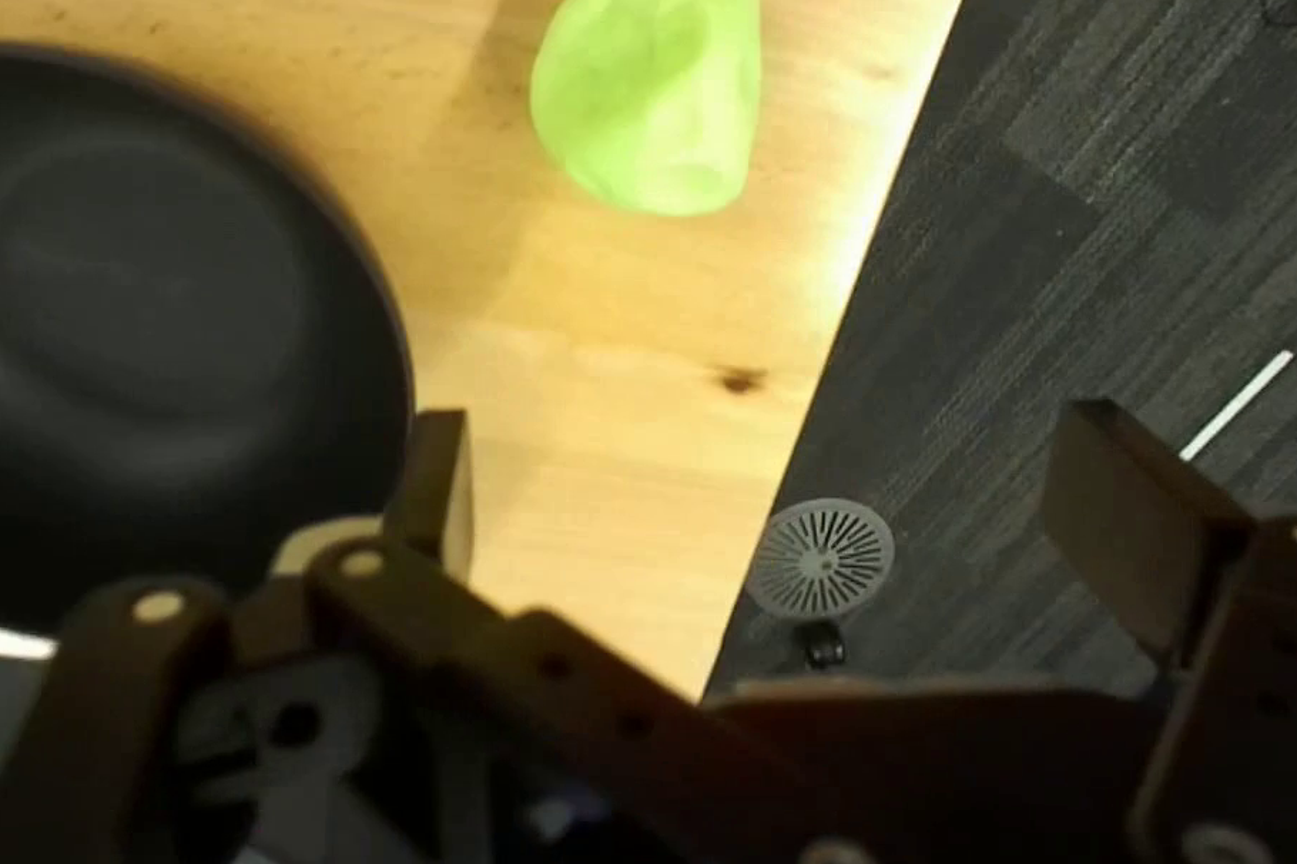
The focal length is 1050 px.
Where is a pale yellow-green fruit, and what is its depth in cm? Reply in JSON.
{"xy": [650, 83], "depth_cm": 24.9}
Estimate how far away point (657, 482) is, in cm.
36.6
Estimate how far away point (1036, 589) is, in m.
1.51
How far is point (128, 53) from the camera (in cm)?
28.0
